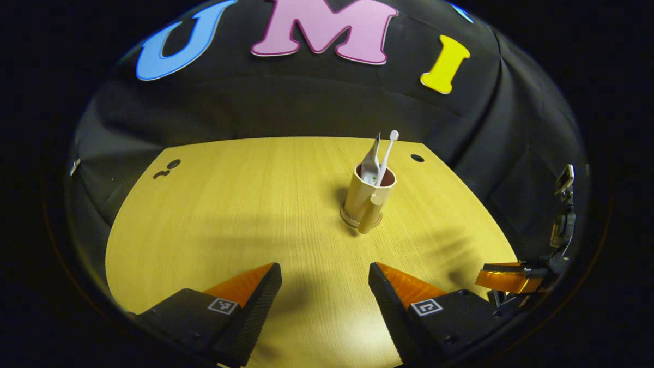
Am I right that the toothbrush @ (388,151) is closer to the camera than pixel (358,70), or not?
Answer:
yep
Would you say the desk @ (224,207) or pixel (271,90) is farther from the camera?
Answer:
pixel (271,90)
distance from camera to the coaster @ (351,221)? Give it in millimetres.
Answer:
approx. 333 mm
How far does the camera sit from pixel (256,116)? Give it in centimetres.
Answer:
approx. 46.5 cm
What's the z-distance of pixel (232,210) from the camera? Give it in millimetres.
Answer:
approx. 321 mm
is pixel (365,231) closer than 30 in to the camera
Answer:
yep
